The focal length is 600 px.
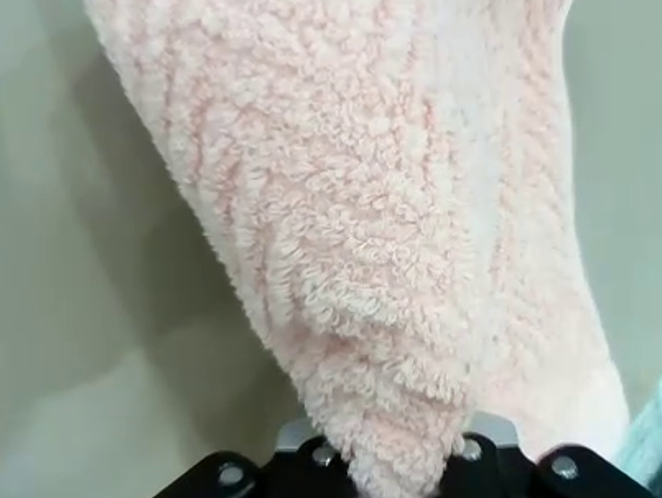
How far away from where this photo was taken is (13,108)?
147 mm

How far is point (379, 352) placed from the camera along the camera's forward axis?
109mm

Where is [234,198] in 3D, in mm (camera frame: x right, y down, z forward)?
(-19, -10, 114)

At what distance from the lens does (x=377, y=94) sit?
0.117 metres

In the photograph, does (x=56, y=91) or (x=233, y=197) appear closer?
(x=233, y=197)

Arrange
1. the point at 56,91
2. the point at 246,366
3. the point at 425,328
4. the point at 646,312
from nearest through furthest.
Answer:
1. the point at 425,328
2. the point at 56,91
3. the point at 246,366
4. the point at 646,312

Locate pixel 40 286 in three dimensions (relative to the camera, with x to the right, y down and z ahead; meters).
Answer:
(-0.083, 0.011, 0.157)

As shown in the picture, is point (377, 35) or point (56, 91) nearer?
point (377, 35)

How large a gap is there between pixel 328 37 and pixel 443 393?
2.90 inches

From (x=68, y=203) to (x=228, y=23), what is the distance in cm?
8.0

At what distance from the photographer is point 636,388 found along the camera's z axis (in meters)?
0.413

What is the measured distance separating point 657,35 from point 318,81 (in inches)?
16.84

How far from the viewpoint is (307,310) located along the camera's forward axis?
11.1cm

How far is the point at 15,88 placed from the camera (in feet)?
0.481

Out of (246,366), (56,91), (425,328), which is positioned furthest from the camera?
(246,366)

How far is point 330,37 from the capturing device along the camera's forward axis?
4.56 inches

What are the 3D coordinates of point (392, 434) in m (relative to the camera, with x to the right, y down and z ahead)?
(0.011, 0.035, 0.110)

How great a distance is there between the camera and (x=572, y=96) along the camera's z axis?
326mm

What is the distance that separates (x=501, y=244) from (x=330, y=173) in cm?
7.8

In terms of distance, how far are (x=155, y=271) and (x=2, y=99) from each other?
0.226ft

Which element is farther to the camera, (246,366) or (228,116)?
(246,366)

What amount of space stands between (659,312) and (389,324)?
0.416 m

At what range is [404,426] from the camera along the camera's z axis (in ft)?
0.360
